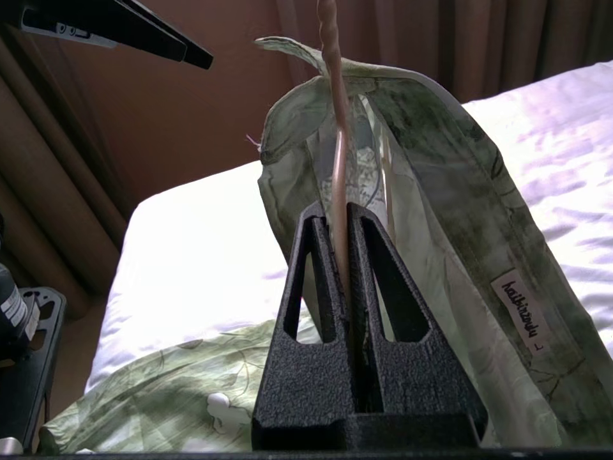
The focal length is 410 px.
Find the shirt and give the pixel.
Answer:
(458, 211)

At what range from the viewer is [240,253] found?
56.8 cm

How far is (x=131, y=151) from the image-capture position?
1.366 m

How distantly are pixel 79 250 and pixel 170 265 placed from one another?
0.901 metres

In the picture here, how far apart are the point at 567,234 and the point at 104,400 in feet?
1.819

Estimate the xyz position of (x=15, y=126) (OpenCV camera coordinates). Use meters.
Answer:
(-0.781, -0.279, 1.089)

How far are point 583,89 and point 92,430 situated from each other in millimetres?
932

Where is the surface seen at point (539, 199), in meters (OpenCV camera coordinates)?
(0.313, -0.041, 0.548)

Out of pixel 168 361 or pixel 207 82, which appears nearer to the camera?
pixel 168 361

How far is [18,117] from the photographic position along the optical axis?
1.094 metres

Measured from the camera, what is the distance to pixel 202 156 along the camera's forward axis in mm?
1475

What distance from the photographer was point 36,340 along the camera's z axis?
498 mm

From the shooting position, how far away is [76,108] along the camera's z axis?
1200 millimetres

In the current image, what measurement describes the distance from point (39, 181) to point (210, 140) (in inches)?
21.38

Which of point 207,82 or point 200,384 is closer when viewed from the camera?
point 200,384

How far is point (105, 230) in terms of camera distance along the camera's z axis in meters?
1.386

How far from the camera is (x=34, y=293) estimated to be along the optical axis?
21.07 inches
